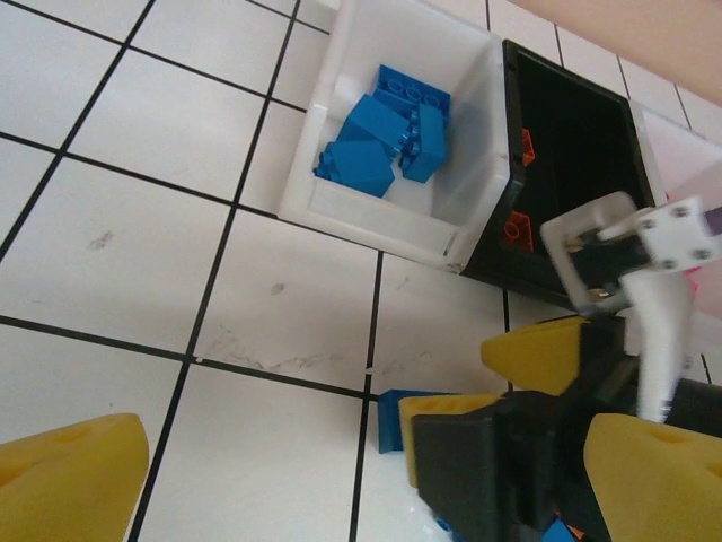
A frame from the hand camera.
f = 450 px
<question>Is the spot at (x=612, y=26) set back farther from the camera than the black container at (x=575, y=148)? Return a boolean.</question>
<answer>True</answer>
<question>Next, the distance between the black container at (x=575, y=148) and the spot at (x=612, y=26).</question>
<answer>Approx. 28.8 cm</answer>
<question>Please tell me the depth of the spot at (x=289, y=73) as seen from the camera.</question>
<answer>Approx. 34.6 cm</answer>
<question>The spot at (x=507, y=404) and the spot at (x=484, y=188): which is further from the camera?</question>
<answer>The spot at (x=484, y=188)</answer>
